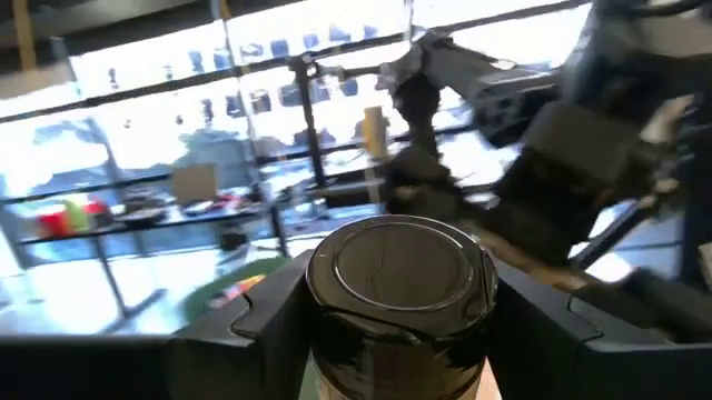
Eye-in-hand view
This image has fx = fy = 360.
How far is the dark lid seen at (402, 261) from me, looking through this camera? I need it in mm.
89 millimeters

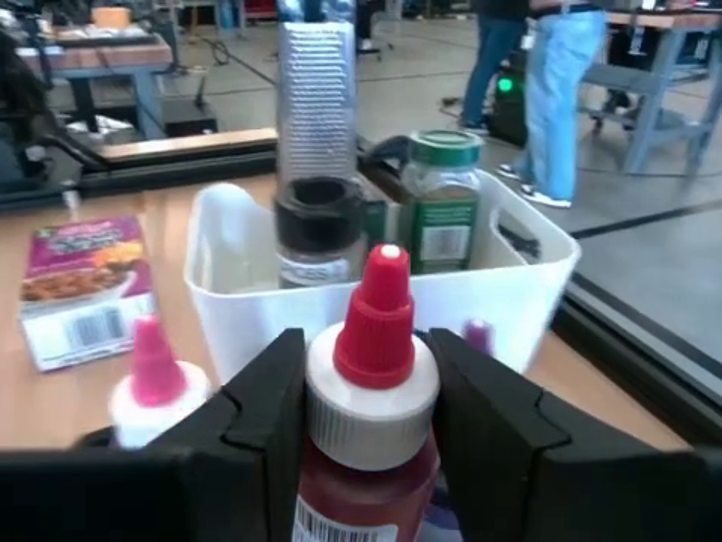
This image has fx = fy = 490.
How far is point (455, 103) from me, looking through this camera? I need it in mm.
4264 millimeters

